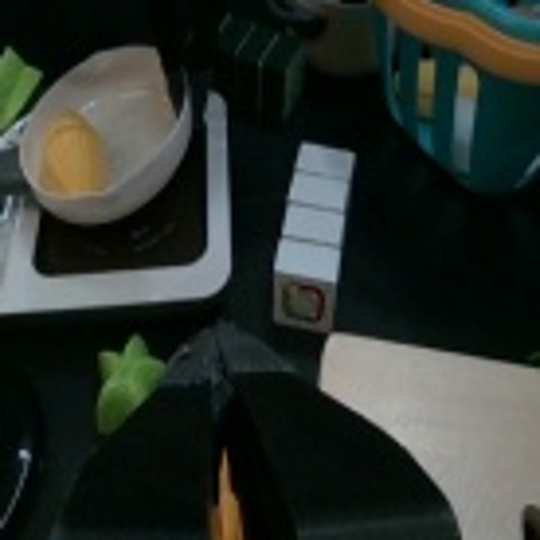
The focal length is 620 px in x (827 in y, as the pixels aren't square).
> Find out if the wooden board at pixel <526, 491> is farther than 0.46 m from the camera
No
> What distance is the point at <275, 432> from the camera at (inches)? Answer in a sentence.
The camera is separated from the point at <275, 432> by 3.8 in.
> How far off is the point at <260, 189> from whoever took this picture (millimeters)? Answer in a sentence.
In this image, the depth of the point at <260, 189> is roughly 443 mm.
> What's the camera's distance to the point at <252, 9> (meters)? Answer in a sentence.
Along the camera's viewing axis, the point at <252, 9> is 0.563 m out.
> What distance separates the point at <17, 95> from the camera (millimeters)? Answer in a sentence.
From the lens, the point at <17, 95> is about 460 mm away.
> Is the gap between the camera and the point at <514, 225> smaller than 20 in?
Yes
